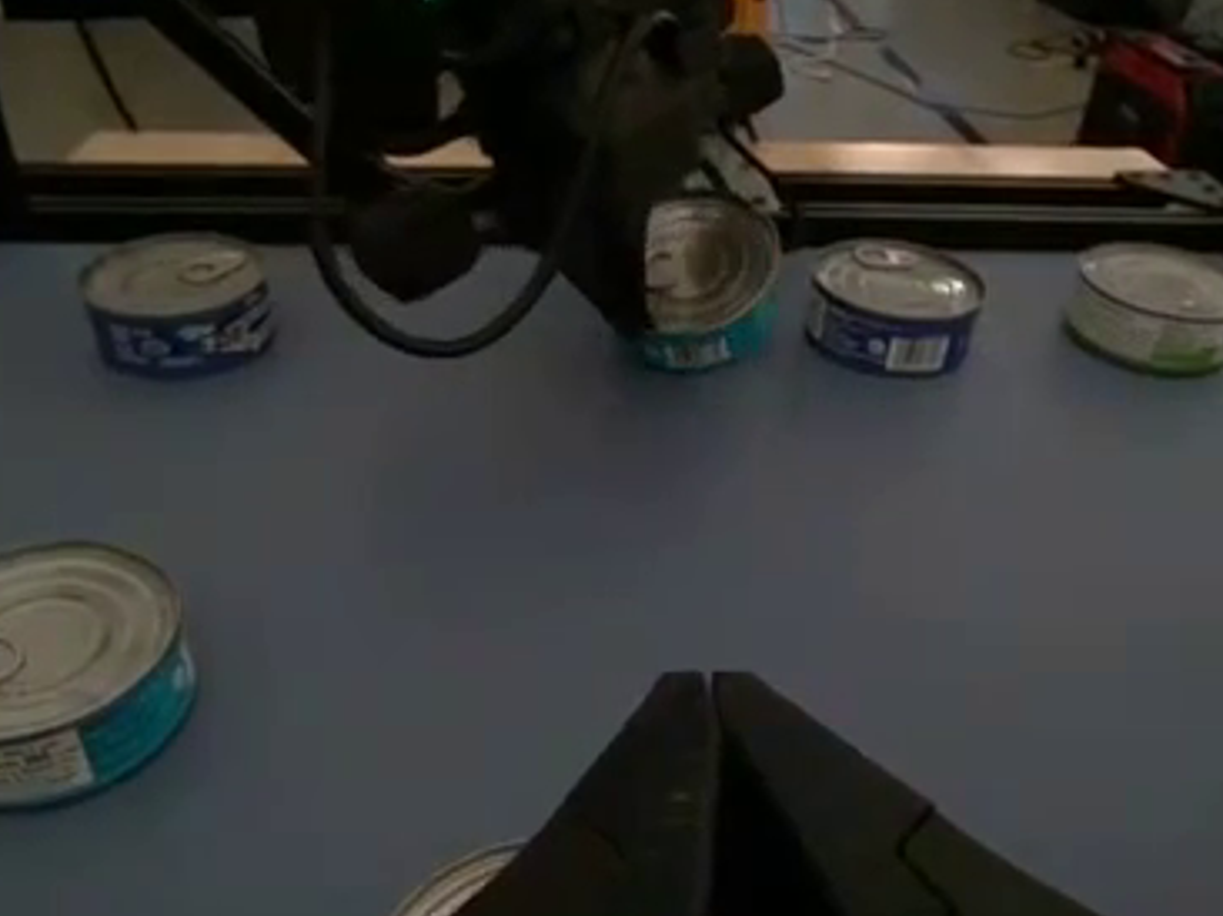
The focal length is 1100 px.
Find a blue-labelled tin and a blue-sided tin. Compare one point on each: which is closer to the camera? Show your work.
Blue-labelled tin: at (178, 295), depth ≈ 49.1 cm
Blue-sided tin: at (31, 660), depth ≈ 31.5 cm
Comparison: 31.5 < 49.1
Closer: blue-sided tin
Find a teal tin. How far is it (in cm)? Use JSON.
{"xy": [713, 245], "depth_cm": 52.3}
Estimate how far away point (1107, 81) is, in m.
2.942
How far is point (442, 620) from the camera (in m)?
0.378
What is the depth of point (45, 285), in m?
0.559
